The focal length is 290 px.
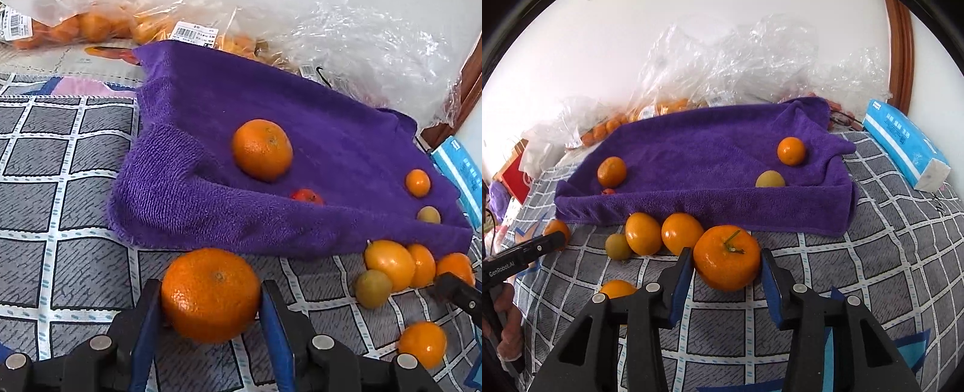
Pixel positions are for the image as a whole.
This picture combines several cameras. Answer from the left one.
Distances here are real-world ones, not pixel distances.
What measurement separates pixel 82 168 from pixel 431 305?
273 millimetres

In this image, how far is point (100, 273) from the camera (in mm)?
111

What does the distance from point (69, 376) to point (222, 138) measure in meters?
0.186

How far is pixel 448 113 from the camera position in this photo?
0.471 m

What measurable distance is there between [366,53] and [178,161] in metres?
0.349

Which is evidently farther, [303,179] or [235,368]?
[303,179]

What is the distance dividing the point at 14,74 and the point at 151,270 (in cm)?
22.1

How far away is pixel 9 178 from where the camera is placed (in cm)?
12.3

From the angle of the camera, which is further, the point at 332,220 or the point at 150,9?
the point at 150,9

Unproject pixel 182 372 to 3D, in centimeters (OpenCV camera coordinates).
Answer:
(-2.2, 6.9, 9.8)

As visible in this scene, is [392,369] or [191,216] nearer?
[392,369]

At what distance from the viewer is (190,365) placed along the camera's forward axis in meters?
0.102

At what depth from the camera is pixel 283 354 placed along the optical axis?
73 millimetres

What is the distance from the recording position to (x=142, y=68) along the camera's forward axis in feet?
0.865

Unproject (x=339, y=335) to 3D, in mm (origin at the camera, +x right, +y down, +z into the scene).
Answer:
(56, 75, 140)

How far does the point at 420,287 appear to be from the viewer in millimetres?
193

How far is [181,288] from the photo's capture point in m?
0.098
